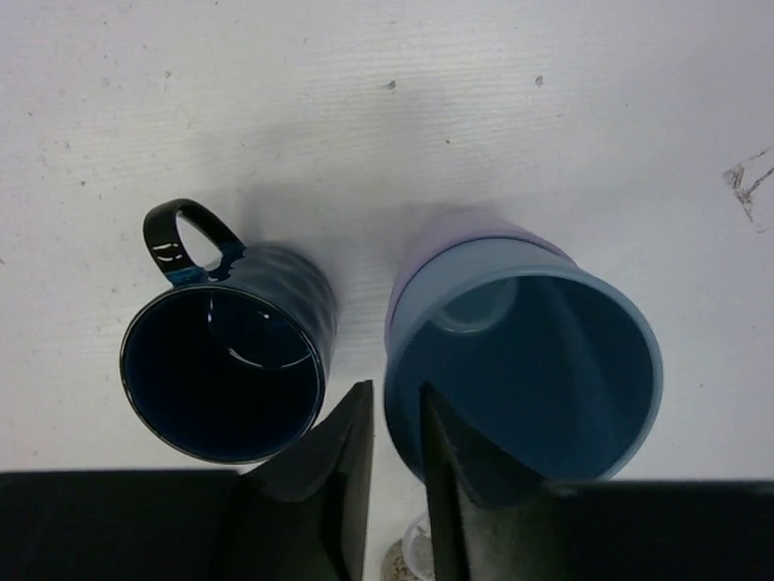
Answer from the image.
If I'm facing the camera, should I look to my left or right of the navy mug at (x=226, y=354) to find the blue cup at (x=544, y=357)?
left
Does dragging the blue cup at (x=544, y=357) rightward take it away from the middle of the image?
yes
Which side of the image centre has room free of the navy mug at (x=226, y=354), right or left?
right
